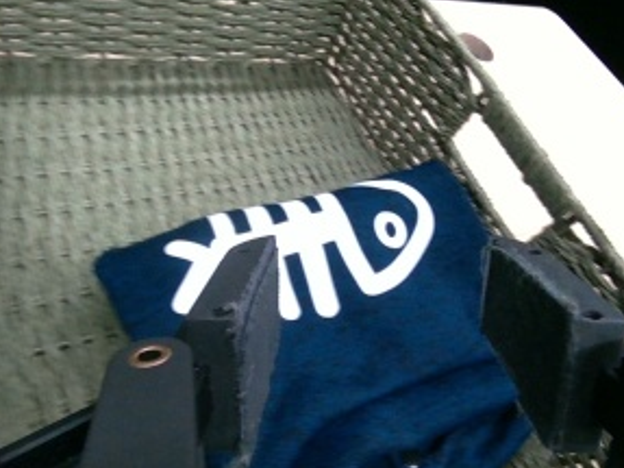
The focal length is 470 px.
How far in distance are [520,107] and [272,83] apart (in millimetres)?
288

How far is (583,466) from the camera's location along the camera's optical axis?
0.25 meters

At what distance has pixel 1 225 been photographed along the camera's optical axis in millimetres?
246

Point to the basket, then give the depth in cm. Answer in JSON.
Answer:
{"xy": [20, 155], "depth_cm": 27.0}

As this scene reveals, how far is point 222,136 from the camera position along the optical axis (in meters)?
0.33

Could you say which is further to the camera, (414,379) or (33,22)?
(33,22)

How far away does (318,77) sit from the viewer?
39.7 centimetres

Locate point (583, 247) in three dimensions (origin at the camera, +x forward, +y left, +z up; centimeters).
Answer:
(22.9, -13.7, -0.7)

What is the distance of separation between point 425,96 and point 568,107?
1.096 feet

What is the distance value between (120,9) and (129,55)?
0.03m

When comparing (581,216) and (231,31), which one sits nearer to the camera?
(581,216)

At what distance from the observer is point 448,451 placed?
22.0 centimetres

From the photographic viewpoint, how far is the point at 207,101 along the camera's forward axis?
0.34 m

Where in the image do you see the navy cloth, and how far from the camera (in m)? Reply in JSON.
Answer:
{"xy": [359, 310], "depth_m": 0.231}

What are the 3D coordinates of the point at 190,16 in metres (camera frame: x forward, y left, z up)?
(0.326, 0.082, 0.148)

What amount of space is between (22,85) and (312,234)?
0.21m

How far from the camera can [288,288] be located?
22.9cm

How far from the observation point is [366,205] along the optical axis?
0.838 feet

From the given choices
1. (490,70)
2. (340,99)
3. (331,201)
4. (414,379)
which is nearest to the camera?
(414,379)
